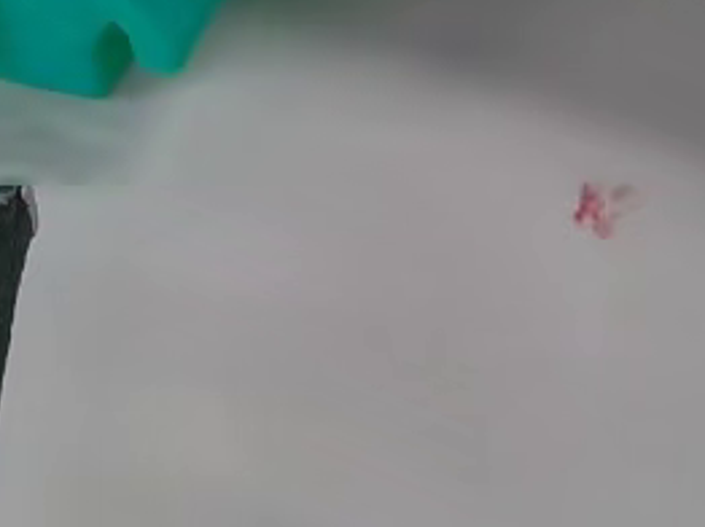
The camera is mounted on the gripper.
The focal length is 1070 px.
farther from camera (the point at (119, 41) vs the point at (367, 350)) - The point at (119, 41).
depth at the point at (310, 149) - 20 centimetres.
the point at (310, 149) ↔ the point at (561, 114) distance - 5 centimetres.
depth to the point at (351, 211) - 19 centimetres.
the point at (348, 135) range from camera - 21 centimetres.
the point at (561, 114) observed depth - 21 centimetres.
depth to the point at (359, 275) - 19 centimetres.
